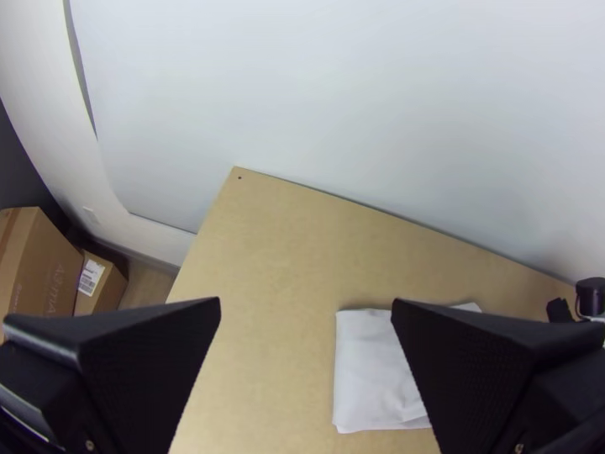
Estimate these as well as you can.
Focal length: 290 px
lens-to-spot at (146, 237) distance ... 1.01 m
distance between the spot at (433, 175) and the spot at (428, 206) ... 0.09 m
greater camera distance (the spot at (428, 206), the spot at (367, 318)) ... the spot at (428, 206)
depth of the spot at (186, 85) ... 0.44 m
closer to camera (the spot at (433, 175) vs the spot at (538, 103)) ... the spot at (538, 103)
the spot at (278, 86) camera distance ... 0.42 m
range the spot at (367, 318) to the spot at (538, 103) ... 0.44 m
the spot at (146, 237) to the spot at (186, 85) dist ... 0.75 m
